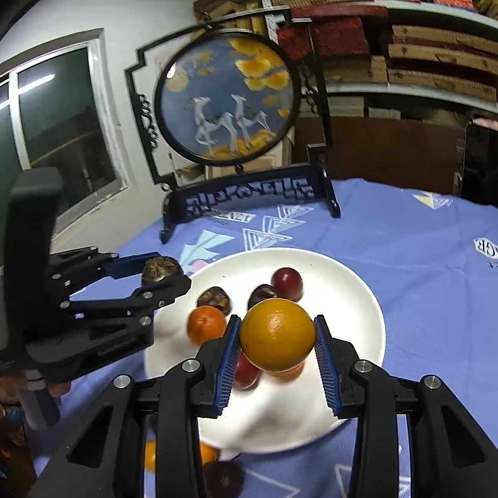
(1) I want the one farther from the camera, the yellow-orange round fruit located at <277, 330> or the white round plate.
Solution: the white round plate
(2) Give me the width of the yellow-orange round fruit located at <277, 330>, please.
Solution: 34 millimeters
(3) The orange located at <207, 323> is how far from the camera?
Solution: 230 millimeters
